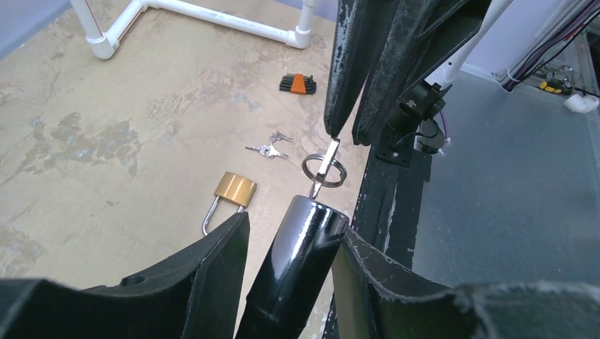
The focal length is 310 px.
Taking depth into account, what's the distance between point (15,89) and point (52,239)?
[a] 30.3 cm
[b] 14.4 cm
a
What's the depth of point (52,239) in this frame?
[a] 74.9 cm
[b] 43.2 cm
b
I need to know which is nearer the camera, point (15,89) or point (327,23).
[a] point (15,89)
[b] point (327,23)
a
Which is closer to where the photo was taken from, point (239,132) or point (63,200)?
[a] point (239,132)
[b] point (63,200)
b
Depth reading at point (141,234)?
[a] 95.8 cm
[b] 10.3 cm
[c] 45.5 cm
[d] 21.6 cm
c
In the actual world, point (141,234) is how far from point (239,132)?
[a] 73.6 cm
[b] 41.8 cm
[c] 23.7 cm
[d] 129.5 cm
c
How far away from the viewer does point (260,198) sit?
[a] 518.2 cm
[b] 111.1 cm
[c] 51.4 cm
[d] 239.9 cm
c
In the actual world, point (63,200) is how far from point (327,23)?
[a] 123.3 cm
[b] 223.3 cm
[c] 68.0 cm
[d] 404.5 cm
c
